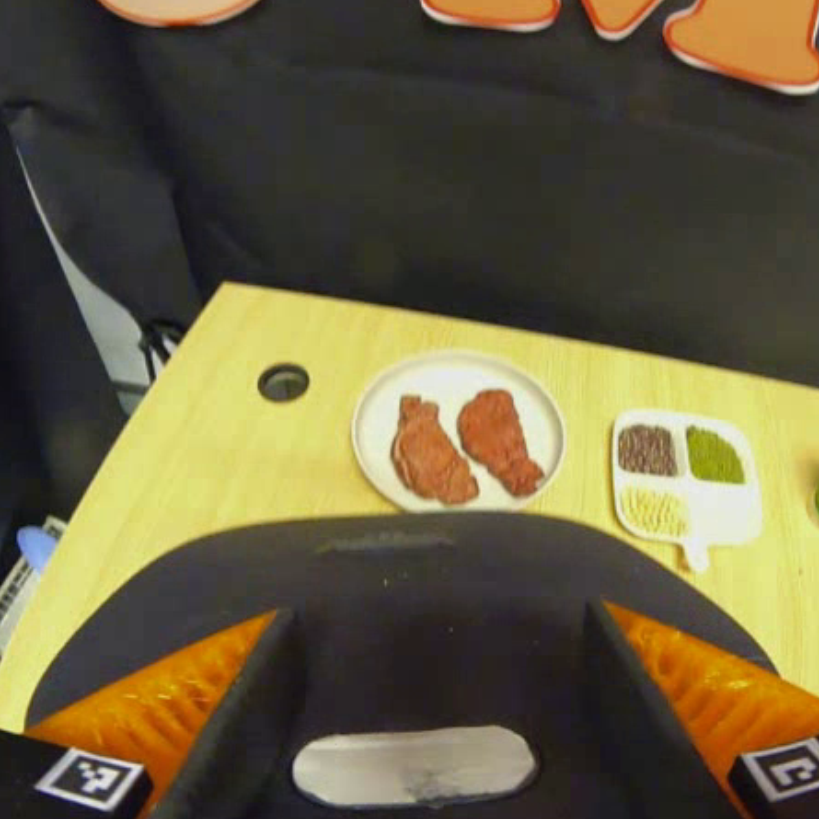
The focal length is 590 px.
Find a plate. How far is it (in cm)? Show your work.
Location: (451, 372)
Edges: (352, 430), (564, 430)
Apparent size = 564 - 352 = 212 px
Actual size ~ 21.4 cm
Depth = focal length * actual size / apparent size = 590 * 21.4 / 212 = 59.6 cm
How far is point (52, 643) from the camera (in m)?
0.390
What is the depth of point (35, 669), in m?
0.369
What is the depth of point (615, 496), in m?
0.540
